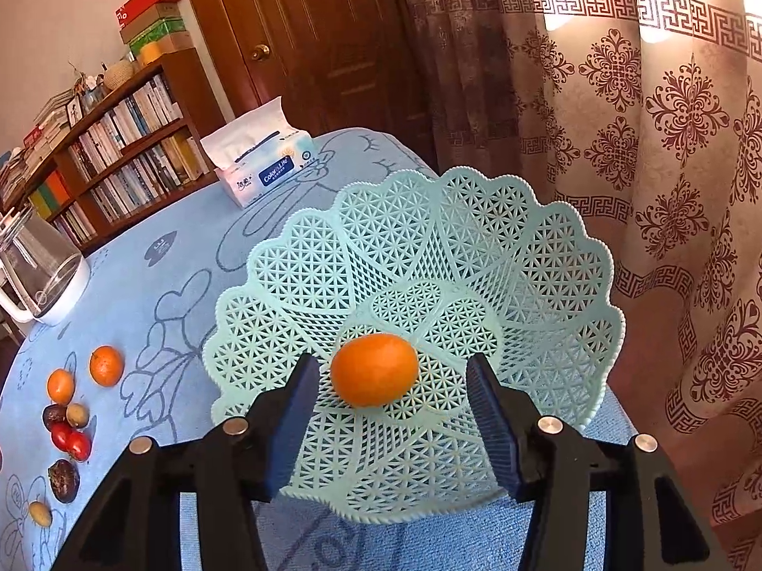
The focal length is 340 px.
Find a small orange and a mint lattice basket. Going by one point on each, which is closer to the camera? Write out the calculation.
Small orange: at (374, 370), depth ≈ 15.4 cm
Mint lattice basket: at (504, 257), depth ≈ 21.2 cm
Compare the depths: 15.4 < 21.2
Closer: small orange
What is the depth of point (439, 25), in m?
0.707
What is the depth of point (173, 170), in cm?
114.1
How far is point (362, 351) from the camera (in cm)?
15.9
